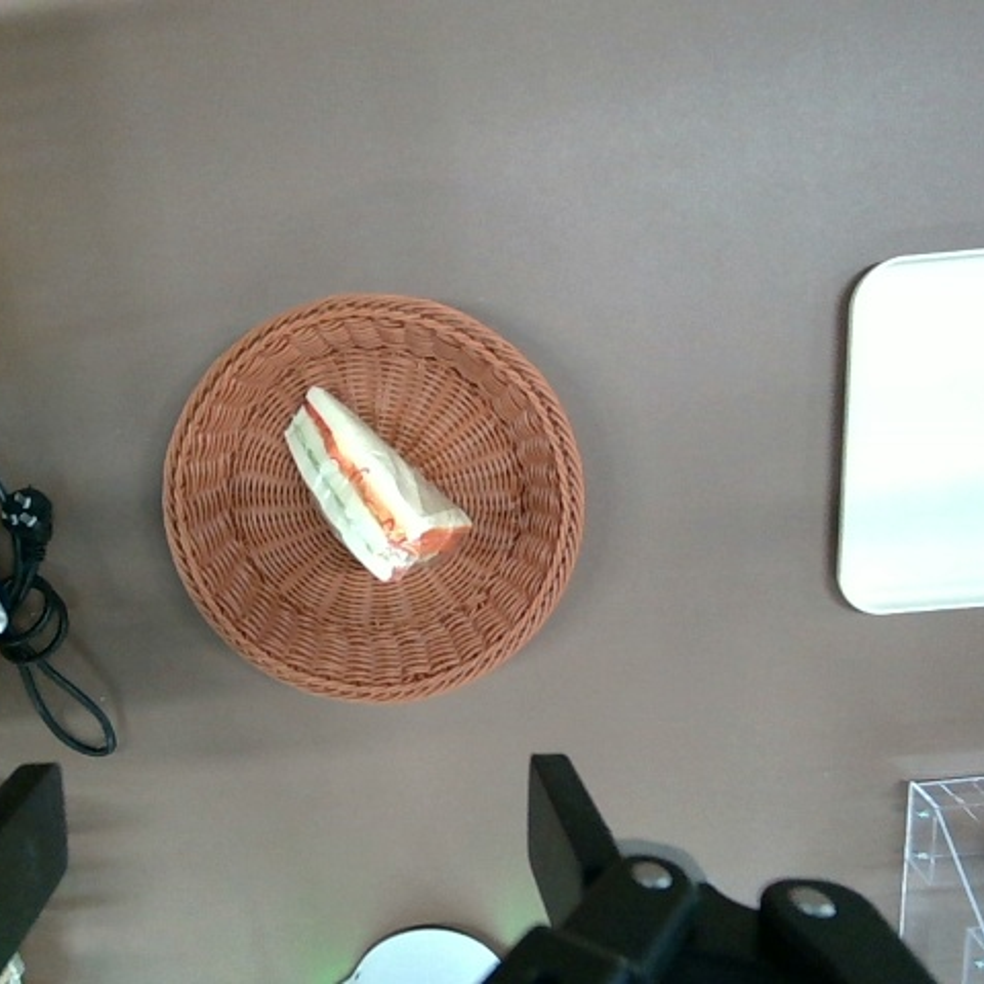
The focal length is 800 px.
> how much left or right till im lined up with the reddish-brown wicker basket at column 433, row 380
0.04 metres to the right.
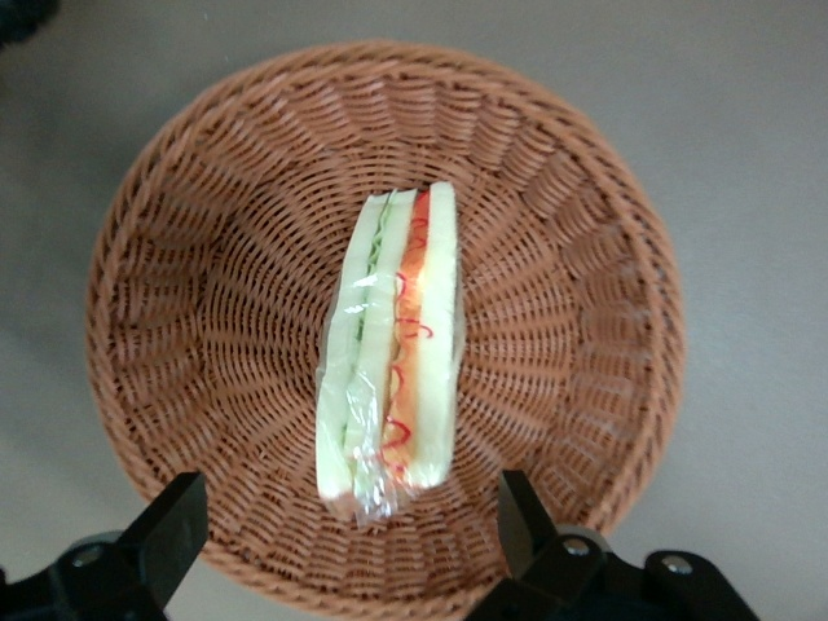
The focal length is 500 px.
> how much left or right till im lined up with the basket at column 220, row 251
0.10 metres to the left.
